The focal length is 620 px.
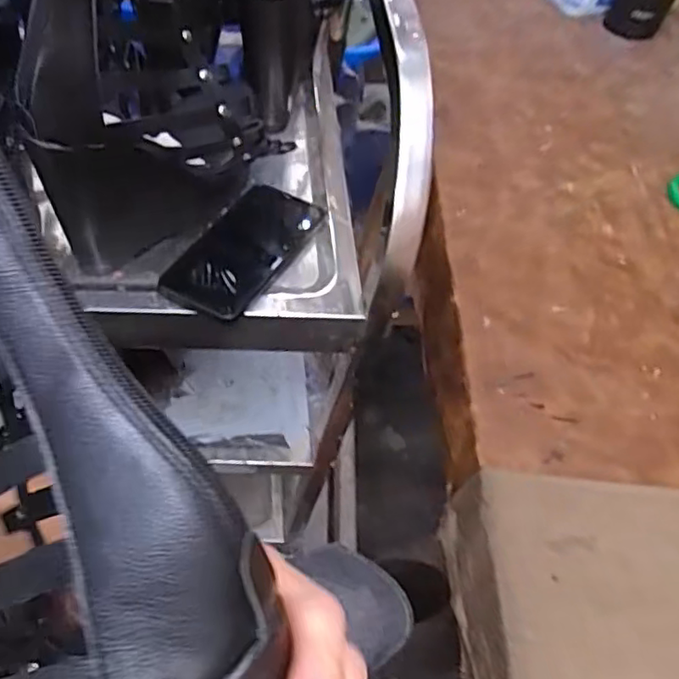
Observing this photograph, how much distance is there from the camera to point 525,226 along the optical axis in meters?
0.673

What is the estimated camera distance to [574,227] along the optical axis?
68.2cm

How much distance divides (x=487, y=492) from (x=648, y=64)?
0.655 m

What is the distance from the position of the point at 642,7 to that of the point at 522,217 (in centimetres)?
40.0

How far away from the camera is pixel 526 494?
485 mm

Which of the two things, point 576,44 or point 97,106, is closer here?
point 97,106

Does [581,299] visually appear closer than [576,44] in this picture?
Yes

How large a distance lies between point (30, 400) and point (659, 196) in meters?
0.717

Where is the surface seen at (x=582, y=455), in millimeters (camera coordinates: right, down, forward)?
(177, 93, 520)

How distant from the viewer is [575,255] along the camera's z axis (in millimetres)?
657

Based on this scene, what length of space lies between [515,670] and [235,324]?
1.023 feet

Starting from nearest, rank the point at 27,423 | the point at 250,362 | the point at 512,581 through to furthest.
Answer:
the point at 27,423 < the point at 512,581 < the point at 250,362

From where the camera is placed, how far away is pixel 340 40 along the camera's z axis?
2.530 feet

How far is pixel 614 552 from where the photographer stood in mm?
473

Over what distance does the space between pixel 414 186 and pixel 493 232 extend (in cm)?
19.5

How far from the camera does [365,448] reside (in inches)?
50.48

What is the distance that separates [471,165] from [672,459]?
13.64 inches

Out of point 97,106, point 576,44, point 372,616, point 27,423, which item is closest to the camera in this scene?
point 27,423

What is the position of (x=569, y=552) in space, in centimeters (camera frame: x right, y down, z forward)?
(15.2, 15.1, 46.5)

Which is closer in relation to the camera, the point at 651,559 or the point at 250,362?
the point at 651,559

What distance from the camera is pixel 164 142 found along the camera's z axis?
41.7 cm

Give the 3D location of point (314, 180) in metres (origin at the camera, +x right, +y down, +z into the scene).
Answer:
(-0.032, -0.148, 0.608)

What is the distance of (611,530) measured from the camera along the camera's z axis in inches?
19.06
